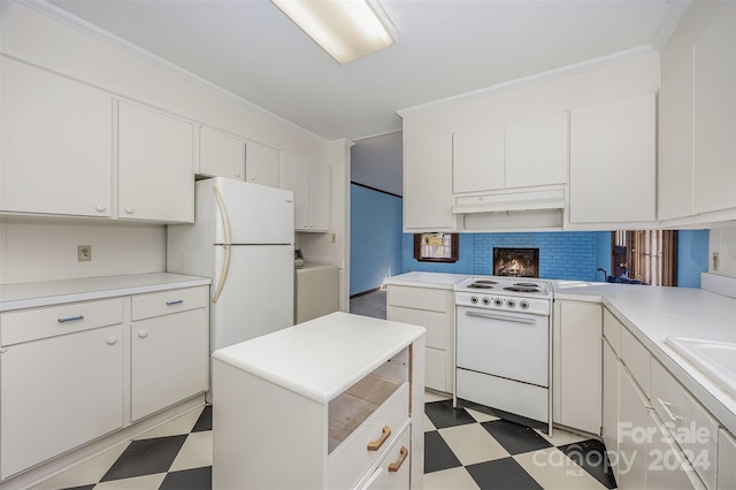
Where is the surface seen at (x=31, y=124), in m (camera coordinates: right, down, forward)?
(-1.79, -0.64, 1.57)

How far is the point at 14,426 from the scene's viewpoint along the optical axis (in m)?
1.38

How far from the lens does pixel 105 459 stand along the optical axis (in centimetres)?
166

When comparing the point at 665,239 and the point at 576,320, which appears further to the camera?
the point at 665,239

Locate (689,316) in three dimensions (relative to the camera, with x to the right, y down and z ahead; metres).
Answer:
(1.39, 0.31, 1.28)

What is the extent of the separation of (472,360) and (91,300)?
2.40 metres

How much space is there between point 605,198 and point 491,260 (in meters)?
2.32

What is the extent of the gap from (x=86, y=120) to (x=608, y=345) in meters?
3.29

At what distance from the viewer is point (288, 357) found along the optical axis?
3.16 feet

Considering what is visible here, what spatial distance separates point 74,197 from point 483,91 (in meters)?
2.96

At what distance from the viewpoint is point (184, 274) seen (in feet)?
7.67

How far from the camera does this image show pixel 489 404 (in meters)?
2.10

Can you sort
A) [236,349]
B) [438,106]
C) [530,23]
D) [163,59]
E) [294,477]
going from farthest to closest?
[438,106] > [163,59] > [530,23] > [236,349] > [294,477]

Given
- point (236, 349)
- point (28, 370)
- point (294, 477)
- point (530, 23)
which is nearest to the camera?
point (294, 477)

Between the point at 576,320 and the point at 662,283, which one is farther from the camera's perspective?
the point at 662,283

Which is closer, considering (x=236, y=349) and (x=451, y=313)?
(x=236, y=349)

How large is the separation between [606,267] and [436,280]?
7.54 ft

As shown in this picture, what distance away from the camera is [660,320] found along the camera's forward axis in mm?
1235

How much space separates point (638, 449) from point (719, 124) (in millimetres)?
1312

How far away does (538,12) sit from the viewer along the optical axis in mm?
1633

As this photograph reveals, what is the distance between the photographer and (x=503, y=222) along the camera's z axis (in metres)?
2.59

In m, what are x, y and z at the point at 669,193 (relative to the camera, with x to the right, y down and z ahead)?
(1.75, -0.30, 1.71)

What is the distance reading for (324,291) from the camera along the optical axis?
132 inches
